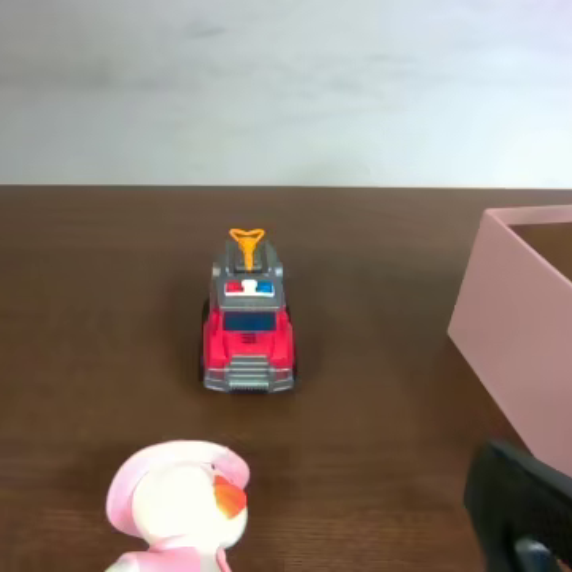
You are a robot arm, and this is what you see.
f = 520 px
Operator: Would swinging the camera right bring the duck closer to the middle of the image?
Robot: No.
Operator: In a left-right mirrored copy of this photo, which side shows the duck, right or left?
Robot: Right.
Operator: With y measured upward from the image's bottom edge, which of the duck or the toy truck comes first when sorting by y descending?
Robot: The toy truck.
